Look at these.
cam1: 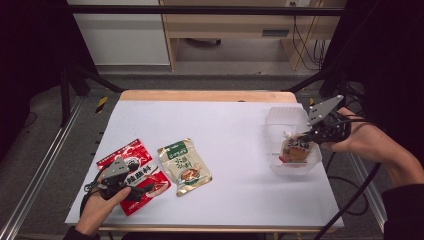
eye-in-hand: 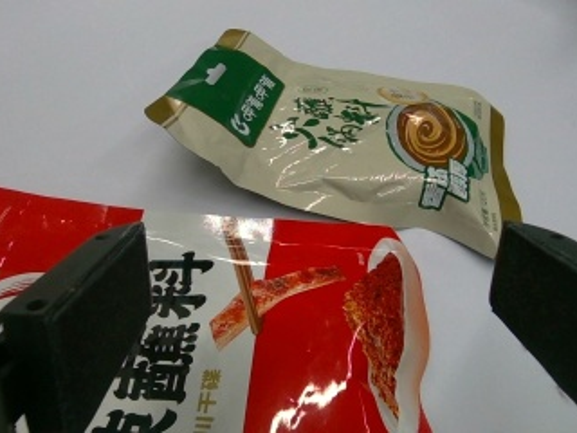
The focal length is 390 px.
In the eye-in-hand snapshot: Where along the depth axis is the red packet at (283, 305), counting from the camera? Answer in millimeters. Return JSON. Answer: {"result_mm": 140}
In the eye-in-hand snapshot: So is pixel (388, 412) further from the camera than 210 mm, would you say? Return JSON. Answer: {"result": false}
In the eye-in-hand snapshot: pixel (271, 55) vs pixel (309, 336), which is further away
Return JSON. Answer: {"result": "pixel (271, 55)"}
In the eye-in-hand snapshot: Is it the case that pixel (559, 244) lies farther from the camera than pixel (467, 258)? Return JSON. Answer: {"result": false}
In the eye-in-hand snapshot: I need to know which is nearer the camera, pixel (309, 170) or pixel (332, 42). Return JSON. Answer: {"result": "pixel (309, 170)"}
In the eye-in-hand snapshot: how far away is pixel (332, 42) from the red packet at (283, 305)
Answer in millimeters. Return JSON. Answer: {"result_mm": 215}
